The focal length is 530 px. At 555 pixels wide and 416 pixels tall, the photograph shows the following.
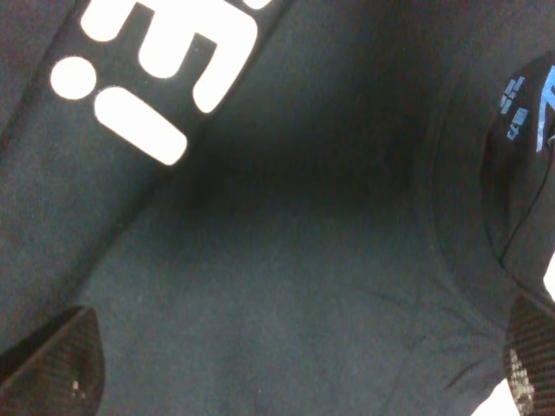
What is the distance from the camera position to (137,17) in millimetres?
178

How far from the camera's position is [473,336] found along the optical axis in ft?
0.81

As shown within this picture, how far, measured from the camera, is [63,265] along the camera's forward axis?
0.20 meters

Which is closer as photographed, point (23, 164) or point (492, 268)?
point (23, 164)

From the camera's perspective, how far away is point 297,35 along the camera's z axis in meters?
0.21

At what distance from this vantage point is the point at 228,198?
0.21 metres

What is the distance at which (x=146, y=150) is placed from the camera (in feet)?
0.63

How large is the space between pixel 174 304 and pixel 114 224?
0.135 ft

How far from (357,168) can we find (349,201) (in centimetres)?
1.4

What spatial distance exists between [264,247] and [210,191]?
0.107 feet

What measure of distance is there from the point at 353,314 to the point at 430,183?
0.07 meters

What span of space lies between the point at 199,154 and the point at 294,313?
79 mm

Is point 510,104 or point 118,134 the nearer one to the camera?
point 118,134

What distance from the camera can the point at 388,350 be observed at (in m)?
0.24

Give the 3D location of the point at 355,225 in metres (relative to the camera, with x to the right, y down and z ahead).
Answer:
(0.034, 0.009, 0.226)

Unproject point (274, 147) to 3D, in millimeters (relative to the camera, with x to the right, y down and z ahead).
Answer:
(-1, -23, 212)

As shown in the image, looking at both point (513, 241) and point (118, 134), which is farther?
point (513, 241)

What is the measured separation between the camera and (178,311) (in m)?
0.21

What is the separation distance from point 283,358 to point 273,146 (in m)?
0.09

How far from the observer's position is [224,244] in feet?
0.70

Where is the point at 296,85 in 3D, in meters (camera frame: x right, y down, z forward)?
(0.008, -0.048, 0.210)
